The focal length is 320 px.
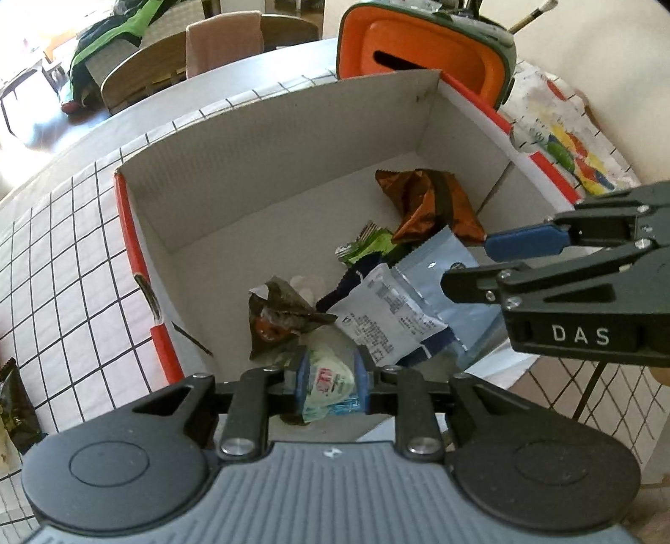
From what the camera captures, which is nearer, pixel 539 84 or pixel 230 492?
pixel 230 492

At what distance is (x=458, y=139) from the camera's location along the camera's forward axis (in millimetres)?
261

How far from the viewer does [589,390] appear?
218mm

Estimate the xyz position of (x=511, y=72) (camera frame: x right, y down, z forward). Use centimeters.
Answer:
(17.6, -20.0, 23.2)

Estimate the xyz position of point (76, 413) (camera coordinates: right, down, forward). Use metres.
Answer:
(-0.220, 0.119, 0.180)

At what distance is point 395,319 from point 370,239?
76 millimetres

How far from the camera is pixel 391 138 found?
28.5cm

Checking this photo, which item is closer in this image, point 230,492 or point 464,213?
point 230,492

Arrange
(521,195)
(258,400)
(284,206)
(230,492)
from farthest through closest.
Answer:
(284,206) > (521,195) > (258,400) > (230,492)

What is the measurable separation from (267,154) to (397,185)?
11.1 cm

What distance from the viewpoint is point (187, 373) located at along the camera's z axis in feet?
0.401

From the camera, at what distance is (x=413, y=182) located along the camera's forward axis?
9.76 inches

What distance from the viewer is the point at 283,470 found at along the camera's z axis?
0.052 metres

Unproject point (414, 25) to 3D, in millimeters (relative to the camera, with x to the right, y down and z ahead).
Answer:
(80, -245, 236)

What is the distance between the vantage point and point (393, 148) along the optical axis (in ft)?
0.983

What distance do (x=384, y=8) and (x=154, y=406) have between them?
0.353m

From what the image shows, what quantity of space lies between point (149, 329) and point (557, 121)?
608mm

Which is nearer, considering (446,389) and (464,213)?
(446,389)

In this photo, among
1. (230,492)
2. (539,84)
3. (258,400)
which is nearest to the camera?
(230,492)

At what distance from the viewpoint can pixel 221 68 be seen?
15.87 inches

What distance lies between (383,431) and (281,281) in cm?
12.8

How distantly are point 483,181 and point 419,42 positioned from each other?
0.519 ft

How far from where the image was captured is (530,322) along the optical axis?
86mm
